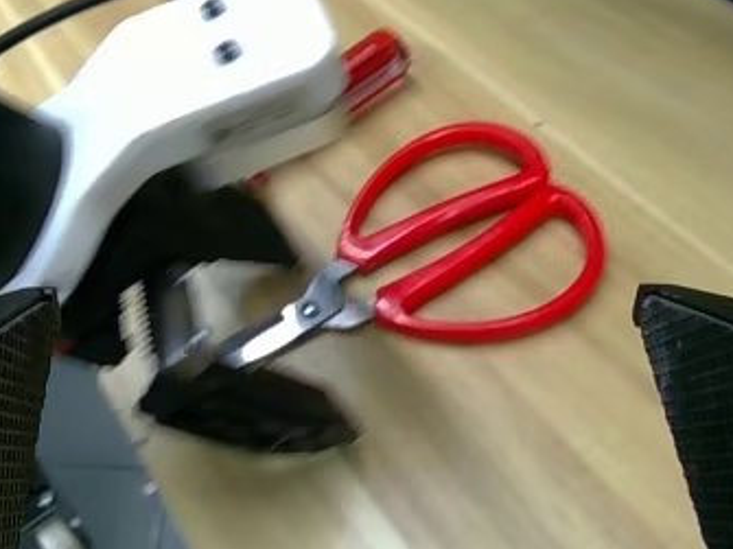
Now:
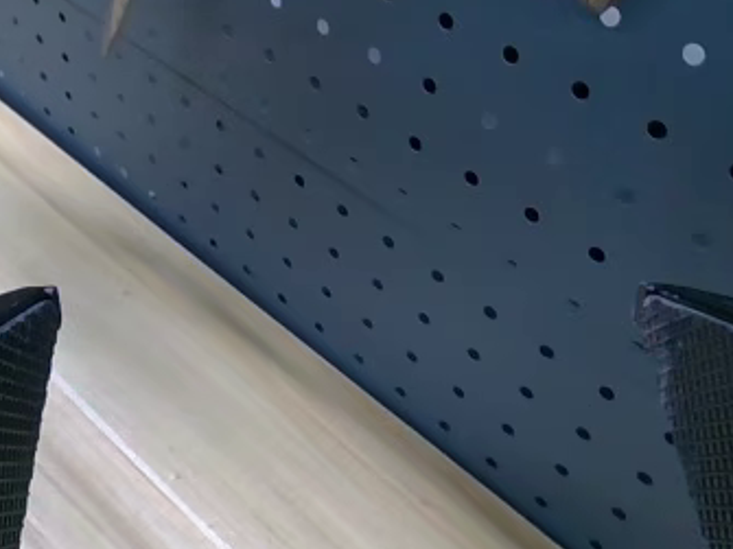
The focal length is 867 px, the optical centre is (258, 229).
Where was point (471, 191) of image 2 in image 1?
out of view
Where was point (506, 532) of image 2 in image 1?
out of view
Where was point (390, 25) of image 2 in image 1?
out of view
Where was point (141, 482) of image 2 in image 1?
[698, 264]
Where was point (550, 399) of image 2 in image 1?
out of view
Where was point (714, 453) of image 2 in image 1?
on the gripper
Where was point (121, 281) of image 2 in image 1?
[632, 35]
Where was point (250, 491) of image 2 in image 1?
out of view
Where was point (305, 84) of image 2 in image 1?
out of view
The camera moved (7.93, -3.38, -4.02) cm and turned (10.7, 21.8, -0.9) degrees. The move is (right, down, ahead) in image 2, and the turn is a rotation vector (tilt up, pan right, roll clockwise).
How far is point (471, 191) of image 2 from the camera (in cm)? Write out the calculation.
Match in image 1: out of view, so can't triangulate
Depth ≈ 30.9 cm
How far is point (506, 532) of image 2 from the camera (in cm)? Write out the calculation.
Match in image 1: out of view, so can't triangulate
Depth ≈ 35.2 cm
